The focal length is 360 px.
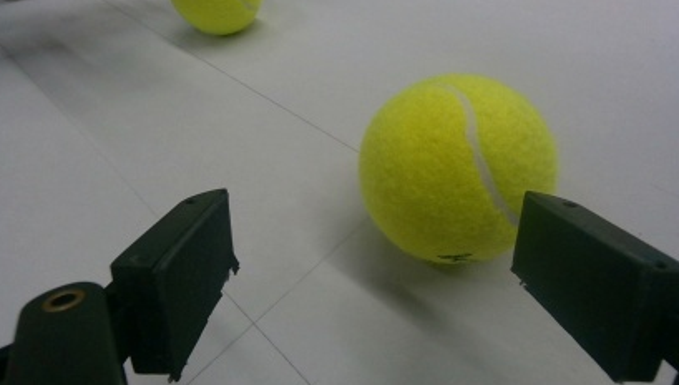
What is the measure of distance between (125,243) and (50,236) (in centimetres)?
3.7

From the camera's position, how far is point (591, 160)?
0.18 m

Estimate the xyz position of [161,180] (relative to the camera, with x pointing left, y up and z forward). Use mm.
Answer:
(90, 6, 183)

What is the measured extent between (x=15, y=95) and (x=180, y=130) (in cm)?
13.4

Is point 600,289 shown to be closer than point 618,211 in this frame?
Yes

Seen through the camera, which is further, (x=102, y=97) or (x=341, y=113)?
(x=102, y=97)

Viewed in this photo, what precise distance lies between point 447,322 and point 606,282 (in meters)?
0.07

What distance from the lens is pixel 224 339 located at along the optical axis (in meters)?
0.13

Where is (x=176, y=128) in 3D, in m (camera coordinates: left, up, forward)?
(0.095, 0.037, 0.209)

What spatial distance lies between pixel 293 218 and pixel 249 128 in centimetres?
7.1

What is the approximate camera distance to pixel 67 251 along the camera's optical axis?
0.515ft

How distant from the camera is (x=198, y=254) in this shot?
7.6 centimetres

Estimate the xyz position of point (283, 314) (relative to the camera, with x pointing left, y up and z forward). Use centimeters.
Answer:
(2.1, -4.6, 13.4)

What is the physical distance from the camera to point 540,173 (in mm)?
107

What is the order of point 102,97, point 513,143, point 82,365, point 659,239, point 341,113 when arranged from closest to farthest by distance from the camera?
1. point 82,365
2. point 513,143
3. point 659,239
4. point 341,113
5. point 102,97

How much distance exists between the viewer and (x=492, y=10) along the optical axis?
285mm

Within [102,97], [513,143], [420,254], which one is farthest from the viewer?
[102,97]

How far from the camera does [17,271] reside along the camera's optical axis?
0.15 m

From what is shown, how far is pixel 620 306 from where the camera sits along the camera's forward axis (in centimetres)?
6.4

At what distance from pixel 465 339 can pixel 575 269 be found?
0.06 m

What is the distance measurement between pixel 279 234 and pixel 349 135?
0.07 meters

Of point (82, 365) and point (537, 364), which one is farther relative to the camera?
point (537, 364)

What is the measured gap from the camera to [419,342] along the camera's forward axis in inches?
4.93
